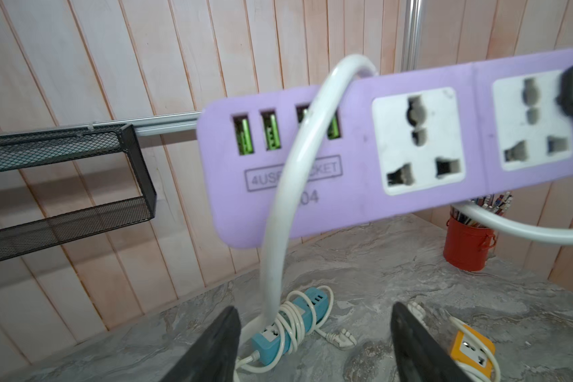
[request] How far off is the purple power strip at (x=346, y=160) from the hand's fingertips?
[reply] 2.4 inches.
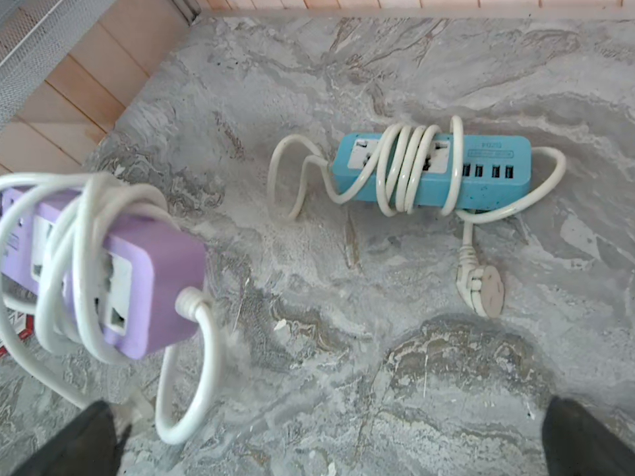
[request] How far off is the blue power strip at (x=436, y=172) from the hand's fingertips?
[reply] 10.9 inches.
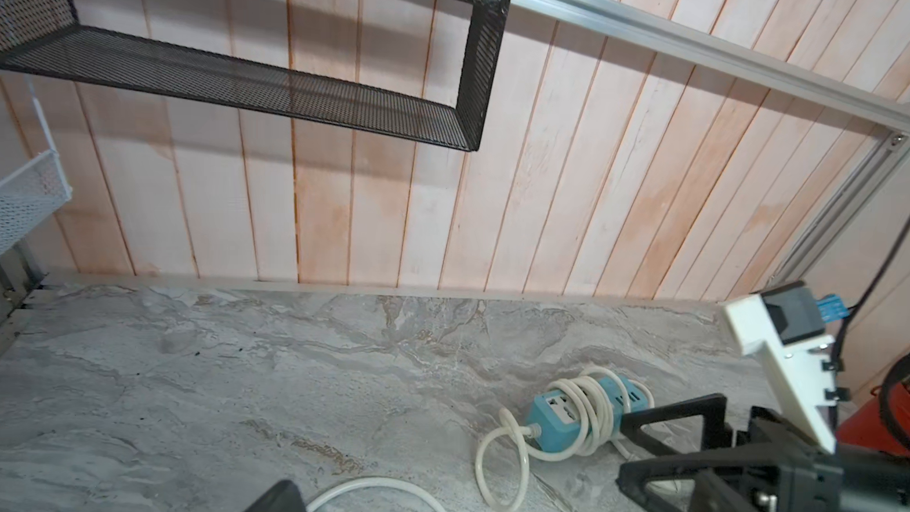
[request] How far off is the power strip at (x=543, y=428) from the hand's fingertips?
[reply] 12.4 inches.
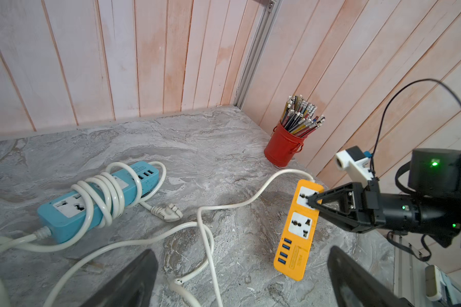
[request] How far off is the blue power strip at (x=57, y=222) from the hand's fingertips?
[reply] 9.9 inches.
